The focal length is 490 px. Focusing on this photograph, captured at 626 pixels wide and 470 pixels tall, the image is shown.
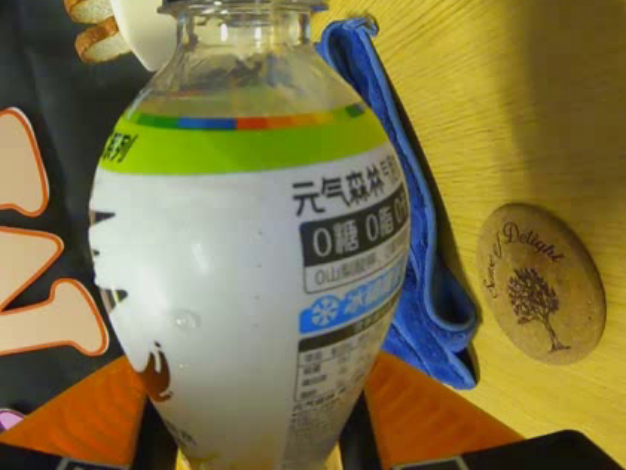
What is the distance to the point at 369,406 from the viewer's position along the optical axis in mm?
106

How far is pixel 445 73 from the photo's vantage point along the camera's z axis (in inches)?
9.32

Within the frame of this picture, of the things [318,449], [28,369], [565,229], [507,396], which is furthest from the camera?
[28,369]

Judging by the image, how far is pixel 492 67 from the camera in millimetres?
197

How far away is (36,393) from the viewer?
54.9 cm

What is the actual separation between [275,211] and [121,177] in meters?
0.026

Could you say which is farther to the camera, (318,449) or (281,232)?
(318,449)

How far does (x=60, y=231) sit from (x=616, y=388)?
0.564 m

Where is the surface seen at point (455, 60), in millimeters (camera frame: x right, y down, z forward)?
(76, -98, 221)

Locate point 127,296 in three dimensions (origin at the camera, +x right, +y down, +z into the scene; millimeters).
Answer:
(-30, 13, 75)

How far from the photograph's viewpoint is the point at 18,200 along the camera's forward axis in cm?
49.5

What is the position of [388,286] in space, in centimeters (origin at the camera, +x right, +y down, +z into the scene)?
(1.3, 1.1, 8.4)

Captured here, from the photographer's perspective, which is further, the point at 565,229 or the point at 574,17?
the point at 565,229

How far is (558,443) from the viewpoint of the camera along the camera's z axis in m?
0.075

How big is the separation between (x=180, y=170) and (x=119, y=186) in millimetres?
12

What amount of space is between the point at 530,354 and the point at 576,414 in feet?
0.178

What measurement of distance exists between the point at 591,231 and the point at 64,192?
0.532 metres

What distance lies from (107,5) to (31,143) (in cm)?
26.6

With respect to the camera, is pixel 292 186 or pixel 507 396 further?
pixel 507 396

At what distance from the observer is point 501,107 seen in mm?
206

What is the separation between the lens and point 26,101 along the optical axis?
480 millimetres

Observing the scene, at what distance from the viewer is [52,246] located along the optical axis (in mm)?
514

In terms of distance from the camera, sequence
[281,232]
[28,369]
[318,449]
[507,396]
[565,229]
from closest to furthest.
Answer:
1. [281,232]
2. [318,449]
3. [565,229]
4. [507,396]
5. [28,369]
